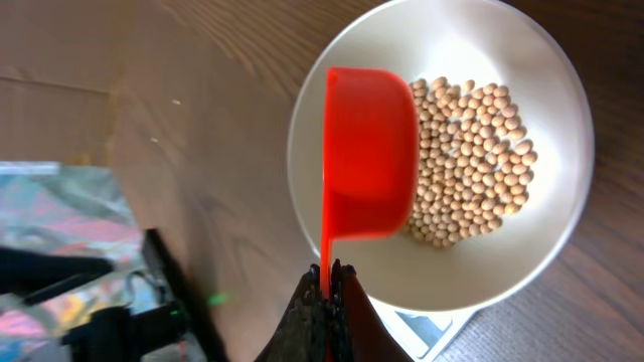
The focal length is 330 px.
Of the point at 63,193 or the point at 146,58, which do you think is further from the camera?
the point at 63,193

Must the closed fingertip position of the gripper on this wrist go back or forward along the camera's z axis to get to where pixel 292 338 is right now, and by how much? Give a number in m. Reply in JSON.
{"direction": "back", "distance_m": 0.031}

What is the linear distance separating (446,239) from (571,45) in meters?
0.144

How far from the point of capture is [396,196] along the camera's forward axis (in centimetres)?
9.4

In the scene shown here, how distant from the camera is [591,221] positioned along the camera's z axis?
198 millimetres

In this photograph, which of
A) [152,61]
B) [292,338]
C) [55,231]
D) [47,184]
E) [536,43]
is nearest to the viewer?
[292,338]

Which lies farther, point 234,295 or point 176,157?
point 176,157

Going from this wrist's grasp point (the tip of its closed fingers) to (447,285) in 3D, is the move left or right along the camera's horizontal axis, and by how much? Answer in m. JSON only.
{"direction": "right", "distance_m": 0.072}

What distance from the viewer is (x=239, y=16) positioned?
43.5 cm

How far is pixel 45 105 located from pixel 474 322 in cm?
90.7

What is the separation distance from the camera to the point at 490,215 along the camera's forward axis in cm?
19.7

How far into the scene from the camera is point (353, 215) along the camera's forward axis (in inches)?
3.63

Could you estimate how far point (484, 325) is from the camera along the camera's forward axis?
24.1cm

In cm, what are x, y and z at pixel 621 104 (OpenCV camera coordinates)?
(17.5, -4.4, 18.7)

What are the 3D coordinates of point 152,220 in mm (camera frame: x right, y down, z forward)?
(-341, 85, 666)

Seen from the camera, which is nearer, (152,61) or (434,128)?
(434,128)

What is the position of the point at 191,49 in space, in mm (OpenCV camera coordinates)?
(-207, -211, 529)

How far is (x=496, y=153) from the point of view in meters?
0.193

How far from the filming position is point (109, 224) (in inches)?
39.22

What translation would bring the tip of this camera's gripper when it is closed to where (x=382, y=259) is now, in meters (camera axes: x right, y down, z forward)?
(0.042, 0.019, 0.121)

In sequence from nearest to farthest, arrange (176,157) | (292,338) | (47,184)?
(292,338) < (176,157) < (47,184)

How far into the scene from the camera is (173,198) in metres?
0.592

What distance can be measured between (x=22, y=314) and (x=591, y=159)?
4.549 feet

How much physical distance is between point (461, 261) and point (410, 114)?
0.445ft

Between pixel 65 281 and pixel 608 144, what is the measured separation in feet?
1.212

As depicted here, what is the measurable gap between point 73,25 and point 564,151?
86.1 cm

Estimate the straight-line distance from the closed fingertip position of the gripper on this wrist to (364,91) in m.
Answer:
0.063
